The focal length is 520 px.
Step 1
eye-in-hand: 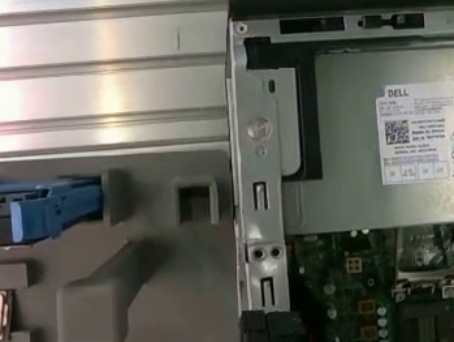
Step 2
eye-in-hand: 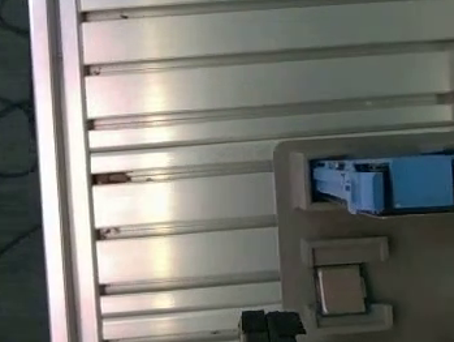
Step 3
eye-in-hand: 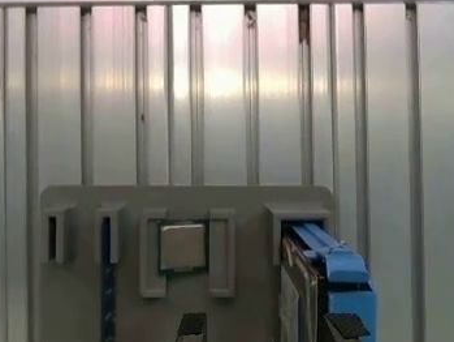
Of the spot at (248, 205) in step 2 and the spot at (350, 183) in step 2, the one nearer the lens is the spot at (350, 183) in step 2.
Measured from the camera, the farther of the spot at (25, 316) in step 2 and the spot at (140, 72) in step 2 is the spot at (25, 316) in step 2.
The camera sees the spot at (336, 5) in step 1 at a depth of 207 mm.
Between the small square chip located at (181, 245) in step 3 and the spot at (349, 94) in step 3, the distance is 162 mm.
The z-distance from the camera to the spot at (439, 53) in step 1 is 218 mm.
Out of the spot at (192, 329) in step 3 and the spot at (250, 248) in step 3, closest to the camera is the spot at (192, 329) in step 3.
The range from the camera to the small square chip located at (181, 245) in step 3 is 361 mm.
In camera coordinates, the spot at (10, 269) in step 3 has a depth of 378 mm.
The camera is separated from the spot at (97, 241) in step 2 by 383 mm.
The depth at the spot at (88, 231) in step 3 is 367 mm.
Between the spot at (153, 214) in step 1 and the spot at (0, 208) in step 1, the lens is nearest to the spot at (0, 208) in step 1.
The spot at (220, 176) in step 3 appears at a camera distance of 377 mm.
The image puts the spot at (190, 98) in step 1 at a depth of 378 mm.
